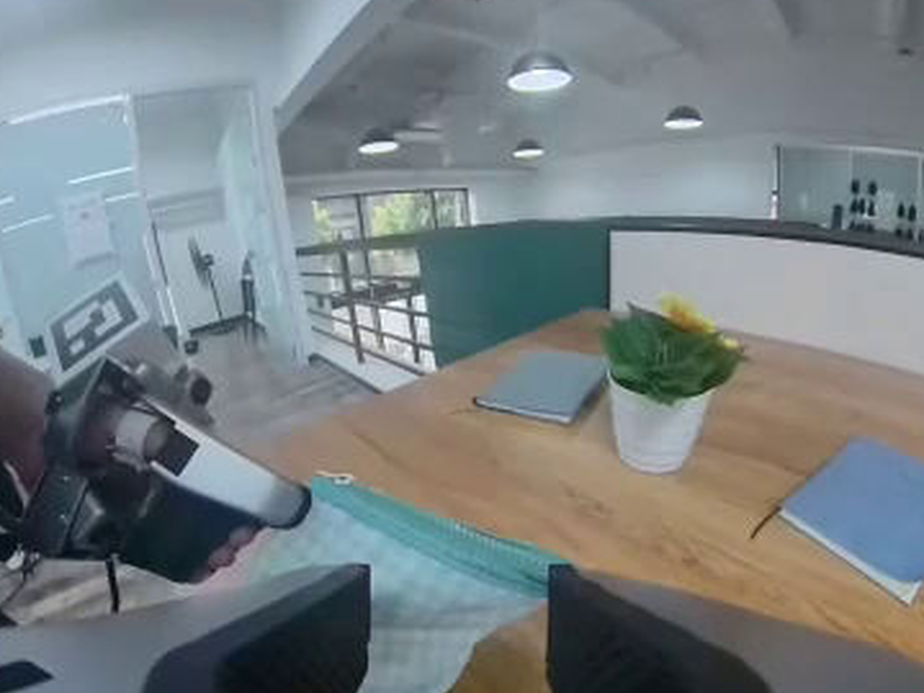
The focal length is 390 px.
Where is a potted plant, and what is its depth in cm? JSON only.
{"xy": [670, 356], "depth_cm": 34.0}
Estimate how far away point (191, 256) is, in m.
3.441
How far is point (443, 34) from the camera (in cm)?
325.5
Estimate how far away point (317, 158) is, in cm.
427.9
